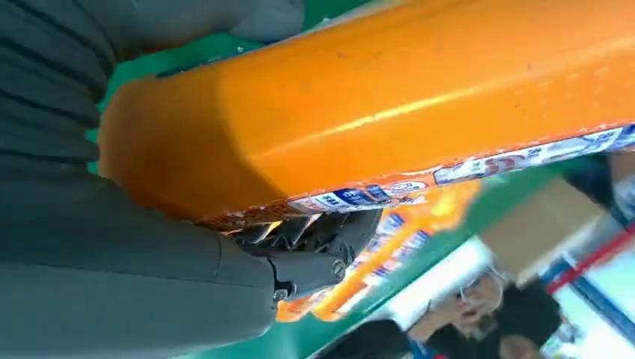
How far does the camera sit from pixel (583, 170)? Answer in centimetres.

Approximately 73 cm

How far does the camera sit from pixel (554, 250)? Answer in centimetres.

Approximately 68 cm

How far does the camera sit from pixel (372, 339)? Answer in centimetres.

Approximately 89 cm

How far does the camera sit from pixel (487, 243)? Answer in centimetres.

Approximately 75 cm

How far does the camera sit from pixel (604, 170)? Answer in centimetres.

Approximately 71 cm

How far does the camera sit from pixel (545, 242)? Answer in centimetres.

Approximately 69 cm

